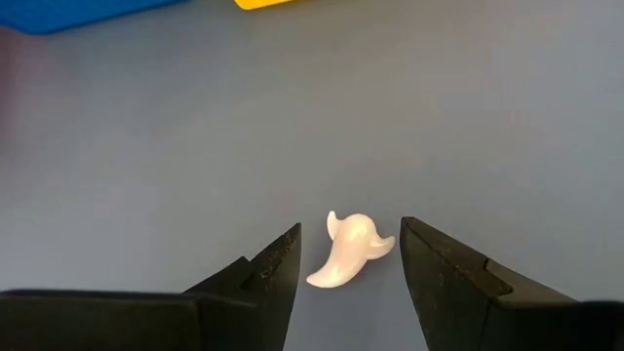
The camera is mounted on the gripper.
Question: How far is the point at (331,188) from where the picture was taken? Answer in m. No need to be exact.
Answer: 0.13 m

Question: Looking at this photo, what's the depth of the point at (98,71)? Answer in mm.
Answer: 154 mm

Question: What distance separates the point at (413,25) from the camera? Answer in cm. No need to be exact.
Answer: 14 cm

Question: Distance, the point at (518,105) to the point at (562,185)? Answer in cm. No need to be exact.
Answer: 3 cm

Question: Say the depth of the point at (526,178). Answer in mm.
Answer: 117 mm

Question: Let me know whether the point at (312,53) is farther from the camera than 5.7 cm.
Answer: yes

